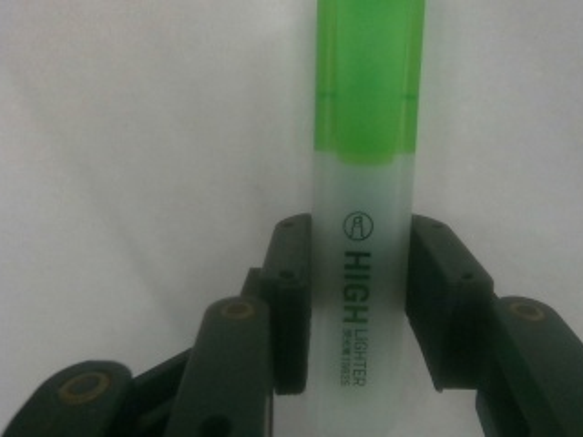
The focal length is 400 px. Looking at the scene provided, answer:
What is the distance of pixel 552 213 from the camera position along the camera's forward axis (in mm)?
115

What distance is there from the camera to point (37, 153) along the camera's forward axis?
0.427 ft

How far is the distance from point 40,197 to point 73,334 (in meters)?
0.048

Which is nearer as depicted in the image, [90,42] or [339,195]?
[339,195]

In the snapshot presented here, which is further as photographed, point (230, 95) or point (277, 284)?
point (230, 95)

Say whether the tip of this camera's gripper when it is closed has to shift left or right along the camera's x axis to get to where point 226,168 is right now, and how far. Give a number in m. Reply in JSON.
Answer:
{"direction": "left", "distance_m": 0.037}

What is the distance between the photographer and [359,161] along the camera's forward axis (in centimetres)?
7.9

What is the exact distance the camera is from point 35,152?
13.0 centimetres

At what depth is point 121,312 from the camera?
5.48 inches

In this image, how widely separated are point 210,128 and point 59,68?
0.049 meters

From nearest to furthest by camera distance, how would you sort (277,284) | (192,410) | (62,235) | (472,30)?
(192,410) < (277,284) < (472,30) < (62,235)

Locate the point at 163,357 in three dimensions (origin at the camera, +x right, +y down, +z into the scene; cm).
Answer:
(-4.4, 4.9, 14.1)

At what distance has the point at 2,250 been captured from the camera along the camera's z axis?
0.139 meters

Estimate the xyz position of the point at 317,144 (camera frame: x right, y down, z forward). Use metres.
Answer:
(0.006, -0.016, 0.083)

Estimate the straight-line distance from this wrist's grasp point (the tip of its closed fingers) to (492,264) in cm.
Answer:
4.8

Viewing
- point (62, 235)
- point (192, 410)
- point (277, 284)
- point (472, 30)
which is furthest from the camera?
point (62, 235)

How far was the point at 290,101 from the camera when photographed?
11.7 cm

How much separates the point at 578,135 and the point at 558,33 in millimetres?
29

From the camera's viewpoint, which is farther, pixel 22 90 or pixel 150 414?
pixel 22 90

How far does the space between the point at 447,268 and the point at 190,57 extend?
0.307ft

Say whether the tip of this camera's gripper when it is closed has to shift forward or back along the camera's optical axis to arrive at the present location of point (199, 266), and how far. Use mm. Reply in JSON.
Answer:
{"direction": "forward", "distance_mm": 21}

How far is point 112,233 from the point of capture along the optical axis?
133 millimetres

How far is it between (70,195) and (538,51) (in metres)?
0.148

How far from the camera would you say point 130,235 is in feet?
0.435

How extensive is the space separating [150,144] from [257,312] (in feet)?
0.258

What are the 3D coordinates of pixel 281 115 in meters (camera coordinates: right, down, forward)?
(-0.003, -0.031, 0.119)

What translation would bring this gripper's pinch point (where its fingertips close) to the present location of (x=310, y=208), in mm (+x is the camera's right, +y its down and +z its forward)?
(-11, -10, 13)
